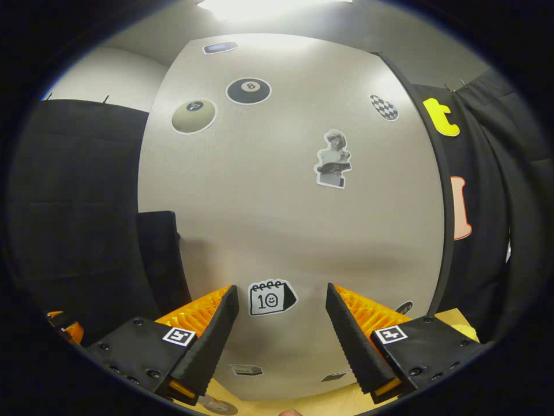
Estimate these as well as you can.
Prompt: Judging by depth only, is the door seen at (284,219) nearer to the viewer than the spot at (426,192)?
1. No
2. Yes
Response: 2. Yes

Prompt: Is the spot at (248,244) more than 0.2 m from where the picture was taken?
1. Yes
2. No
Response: 2. No

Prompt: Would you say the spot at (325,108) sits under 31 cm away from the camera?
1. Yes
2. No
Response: 1. Yes

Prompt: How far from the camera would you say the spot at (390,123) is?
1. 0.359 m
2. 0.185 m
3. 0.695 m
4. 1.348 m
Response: 2. 0.185 m

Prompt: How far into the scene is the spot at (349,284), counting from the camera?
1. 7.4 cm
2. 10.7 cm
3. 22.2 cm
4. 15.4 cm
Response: 4. 15.4 cm

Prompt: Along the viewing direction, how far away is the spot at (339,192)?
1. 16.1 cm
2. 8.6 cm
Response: 1. 16.1 cm

